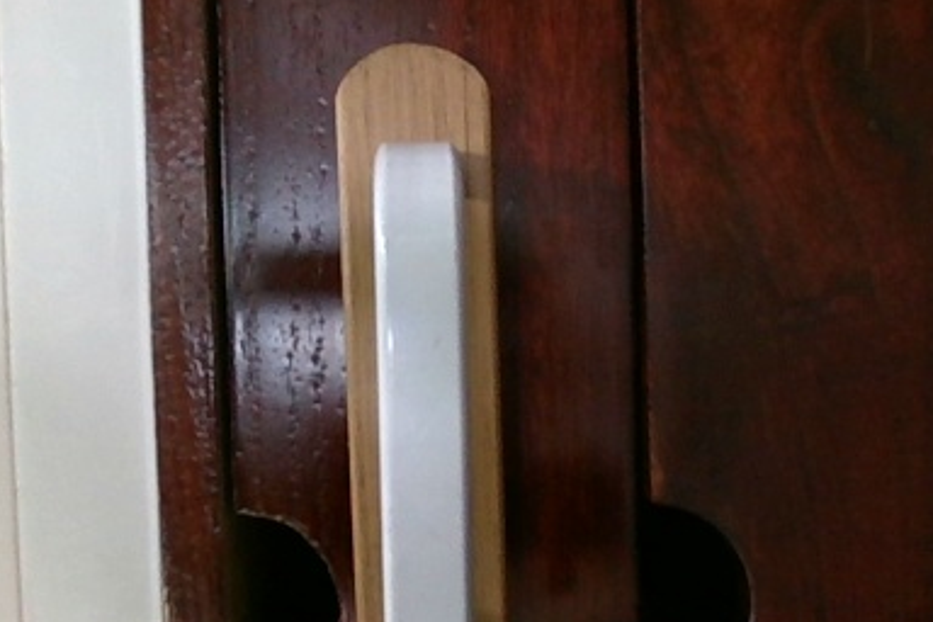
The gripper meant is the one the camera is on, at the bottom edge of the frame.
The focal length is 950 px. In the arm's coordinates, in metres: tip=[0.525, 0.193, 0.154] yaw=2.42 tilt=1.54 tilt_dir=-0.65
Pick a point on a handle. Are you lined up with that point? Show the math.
Handle: at (426, 521)
Going straight down, the gripper lands at: (477, 613)
Gap right in the image ≈ 0.006 m, after correcting for the viewing angle (in raw pixels, the point is left of the landing spot)
Gap up in the image ≈ 0.022 m
Image right, in the arm's axes = (cos(yaw), sin(yaw)) = (cos(2.42), sin(2.42)) = (-0.751, 0.661)
Image up, in the arm's axes = (-sin(yaw), cos(yaw)) = (-0.661, -0.751)
Move = gap right × image right + gap up × image up = 0.006 × (-0.751, 0.661) + 0.022 × (-0.661, -0.751) = (-0.019, -0.013) m
Goal = tip + move = (0.525, 0.193) + (-0.019, -0.013) = (0.506, 0.180) m
Distance to move = √((-0.019)² + (-0.013)²) = 0.023 m
Lined up (within 0.02 m)? 0.023 ≥ 0.02, so no
